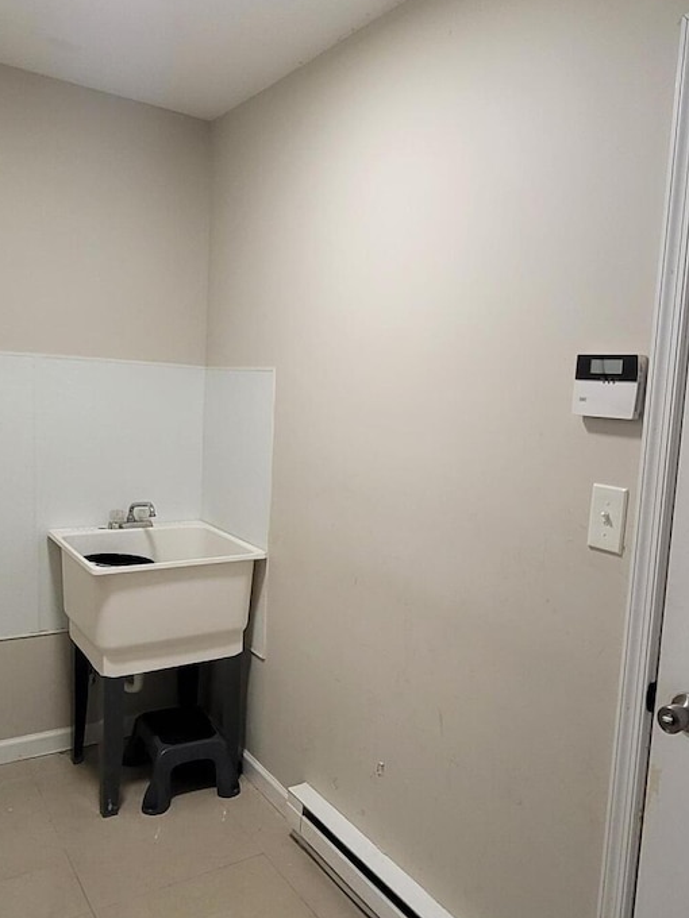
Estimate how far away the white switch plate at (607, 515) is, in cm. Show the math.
Edges: (610, 485), (604, 554)
Physical size ≈ 12.8 cm
Size in pixels = sqrt((610 - 604)^2 + (554 - 485)^2) = 69 px
Focal length ≈ 760 px
Distance = focal length * physical size / size in pixels = 760 * 12.8 / 69 = 141.0 cm
